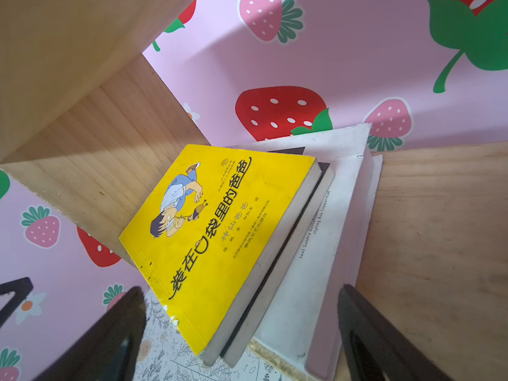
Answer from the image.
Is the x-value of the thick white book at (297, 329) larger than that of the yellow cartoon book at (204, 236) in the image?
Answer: yes
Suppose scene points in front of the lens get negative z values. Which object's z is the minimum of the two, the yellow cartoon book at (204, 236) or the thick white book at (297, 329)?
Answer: the yellow cartoon book
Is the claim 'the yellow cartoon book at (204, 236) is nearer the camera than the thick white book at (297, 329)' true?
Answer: no
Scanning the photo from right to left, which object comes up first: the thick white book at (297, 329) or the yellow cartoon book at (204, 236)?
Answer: the thick white book
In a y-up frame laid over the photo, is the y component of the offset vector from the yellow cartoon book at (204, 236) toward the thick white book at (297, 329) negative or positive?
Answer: negative
